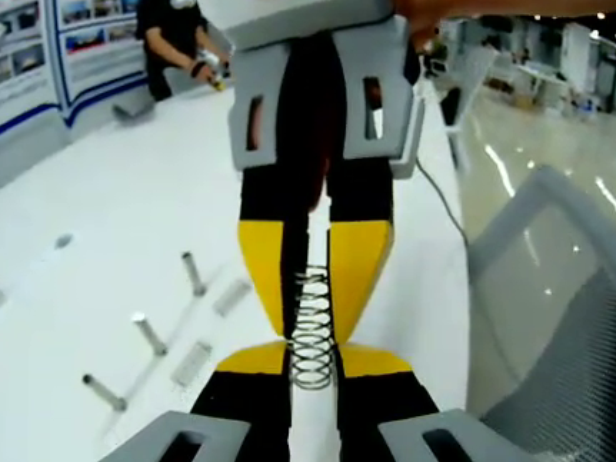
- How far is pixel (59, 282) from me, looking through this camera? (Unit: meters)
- 0.321 meters.
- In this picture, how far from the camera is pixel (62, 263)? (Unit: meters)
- 0.349 meters.
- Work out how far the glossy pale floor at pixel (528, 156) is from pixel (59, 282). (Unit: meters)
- 3.420 meters.
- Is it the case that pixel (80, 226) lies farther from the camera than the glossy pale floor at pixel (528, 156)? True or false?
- False.
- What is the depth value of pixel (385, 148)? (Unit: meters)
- 0.099 meters.
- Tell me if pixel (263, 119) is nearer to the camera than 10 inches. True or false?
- True.
